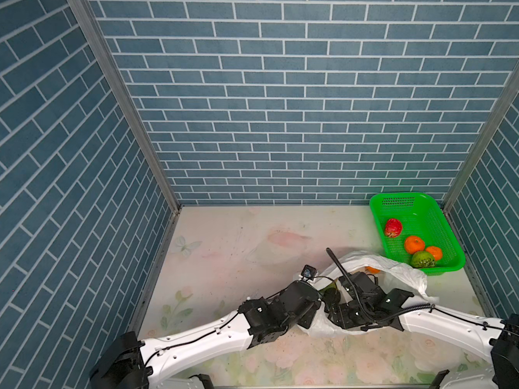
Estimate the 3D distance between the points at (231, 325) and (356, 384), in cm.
47.8
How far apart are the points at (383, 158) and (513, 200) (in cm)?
44.2
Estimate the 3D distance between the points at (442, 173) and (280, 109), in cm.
69.5
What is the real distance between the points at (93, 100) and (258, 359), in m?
0.877
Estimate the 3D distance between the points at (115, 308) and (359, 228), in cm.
90.6
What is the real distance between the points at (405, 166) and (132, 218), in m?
1.022
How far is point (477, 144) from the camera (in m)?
1.032
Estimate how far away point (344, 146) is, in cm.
105.5
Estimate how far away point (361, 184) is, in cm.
118.8
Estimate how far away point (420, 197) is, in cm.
116.1
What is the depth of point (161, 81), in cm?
88.0
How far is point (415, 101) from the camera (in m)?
0.928
